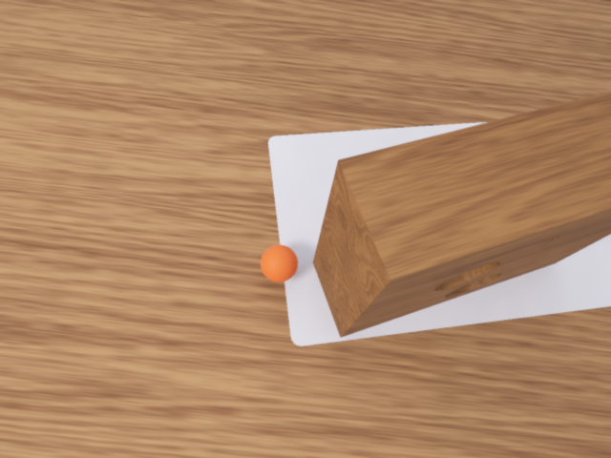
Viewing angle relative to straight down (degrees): 25 degrees
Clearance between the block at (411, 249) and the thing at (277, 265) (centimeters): 1.5 centimeters
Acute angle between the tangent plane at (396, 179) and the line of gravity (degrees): 90 degrees
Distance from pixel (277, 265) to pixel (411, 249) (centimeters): 14.9 centimeters
